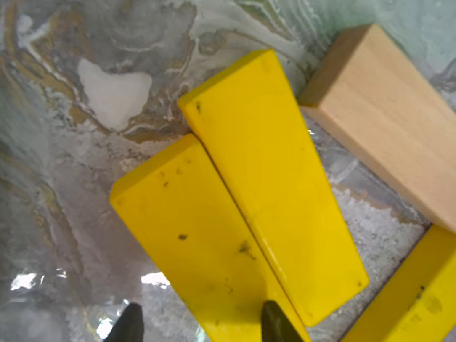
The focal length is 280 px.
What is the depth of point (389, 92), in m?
0.090
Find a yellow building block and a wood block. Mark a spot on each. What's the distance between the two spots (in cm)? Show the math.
Yellow building block: pixel (241, 109), depth ≈ 8.0 cm
Wood block: pixel (367, 96), depth ≈ 8.9 cm
Gap in the image plane ≈ 4.1 cm
Depth gap = 8.9 − 8.0 = 0.9 cm
Distance = √(gap in the image plane² + depth gap²) = √(4.1² + 0.9²) = 4.2 cm
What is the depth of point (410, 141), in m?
0.097
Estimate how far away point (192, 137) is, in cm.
8.3
